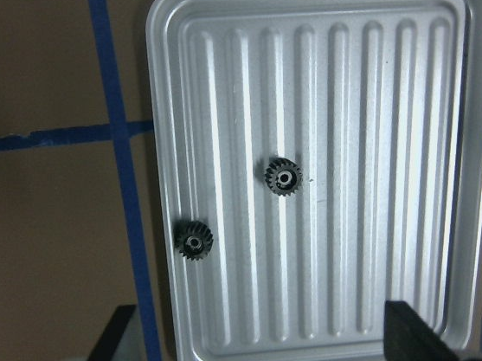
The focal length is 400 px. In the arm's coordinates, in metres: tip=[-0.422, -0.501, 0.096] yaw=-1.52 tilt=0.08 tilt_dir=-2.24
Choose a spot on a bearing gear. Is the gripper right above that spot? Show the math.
Bearing gear: pixel (284, 176)
Spot straight below the gripper: (238, 231)
Error right in the picture ≈ 0.028 m
Error up in the picture ≈ 0.037 m
Picture right, in the arm's axes = (cos(yaw), sin(yaw)) = (cos(-1.52), sin(-1.52)) = (0.051, -0.999)
Picture up, in the arm's axes = (-sin(yaw), cos(yaw)) = (0.999, 0.051)
Move = error right × picture right + error up × picture up = 0.028 × (0.051, -0.999) + 0.037 × (0.999, 0.051) = (0.038, -0.026) m
New position = tip + move = (-0.422, -0.501) + (0.038, -0.026) = (-0.384, -0.527) m
Length of the move = √(0.038² + (-0.026)²) = 0.046 m
Lined up (within 0.02 m)? 0.046 ≥ 0.02, so no
